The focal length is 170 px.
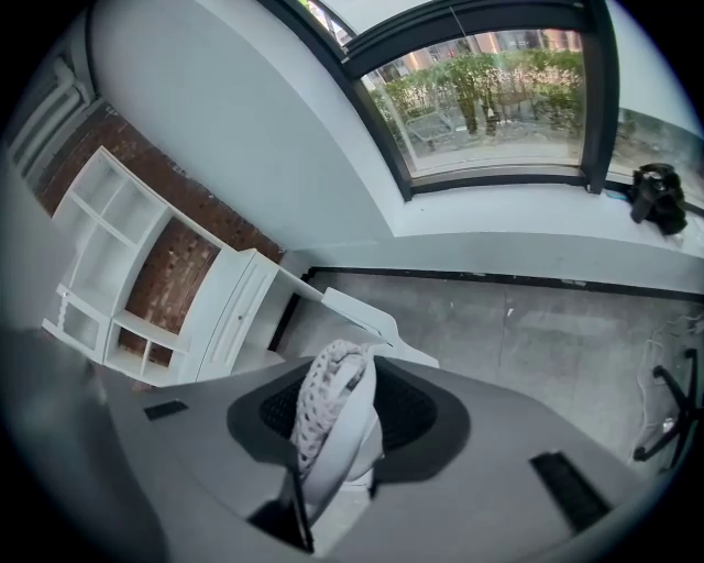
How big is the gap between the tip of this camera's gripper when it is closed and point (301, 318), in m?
1.436

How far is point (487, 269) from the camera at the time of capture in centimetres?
68.0

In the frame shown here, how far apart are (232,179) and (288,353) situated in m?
1.346

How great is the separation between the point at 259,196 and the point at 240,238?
1.719 feet

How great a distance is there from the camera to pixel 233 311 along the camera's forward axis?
2.108 ft

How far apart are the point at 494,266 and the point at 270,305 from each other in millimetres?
1602

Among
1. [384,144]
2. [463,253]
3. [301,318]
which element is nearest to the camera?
[384,144]

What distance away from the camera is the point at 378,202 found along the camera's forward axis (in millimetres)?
632

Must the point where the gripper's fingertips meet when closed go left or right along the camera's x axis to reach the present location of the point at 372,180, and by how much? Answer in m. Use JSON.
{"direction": "right", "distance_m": 0.078}

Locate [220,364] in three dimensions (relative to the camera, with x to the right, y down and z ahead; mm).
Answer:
(-604, 393, 586)

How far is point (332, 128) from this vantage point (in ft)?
1.352

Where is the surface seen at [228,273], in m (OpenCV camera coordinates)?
(-0.703, -0.027, 0.805)

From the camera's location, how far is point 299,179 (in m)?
0.632

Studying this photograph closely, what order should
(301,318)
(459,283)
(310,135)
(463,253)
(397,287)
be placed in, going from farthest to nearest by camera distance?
(301,318) > (397,287) > (459,283) > (463,253) > (310,135)

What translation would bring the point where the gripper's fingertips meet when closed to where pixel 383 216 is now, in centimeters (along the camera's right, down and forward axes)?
(13.0, -31.2, 55.9)

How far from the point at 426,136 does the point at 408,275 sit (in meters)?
0.777

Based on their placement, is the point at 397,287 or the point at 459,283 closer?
the point at 459,283

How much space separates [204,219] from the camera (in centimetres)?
94.4

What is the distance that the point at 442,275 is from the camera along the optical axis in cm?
88.8

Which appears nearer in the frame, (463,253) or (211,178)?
(463,253)

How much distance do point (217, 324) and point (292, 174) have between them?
72.1 cm

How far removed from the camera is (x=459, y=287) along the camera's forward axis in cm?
84.1

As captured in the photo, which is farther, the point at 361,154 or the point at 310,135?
the point at 361,154

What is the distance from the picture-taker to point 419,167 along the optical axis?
763 millimetres

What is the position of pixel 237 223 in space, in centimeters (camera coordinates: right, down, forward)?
(-93.4, -43.5, 114.1)

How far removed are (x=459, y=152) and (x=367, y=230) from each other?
2.008ft

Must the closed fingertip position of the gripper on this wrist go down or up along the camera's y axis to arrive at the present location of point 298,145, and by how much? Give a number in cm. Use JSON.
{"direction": "up", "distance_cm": 51.5}
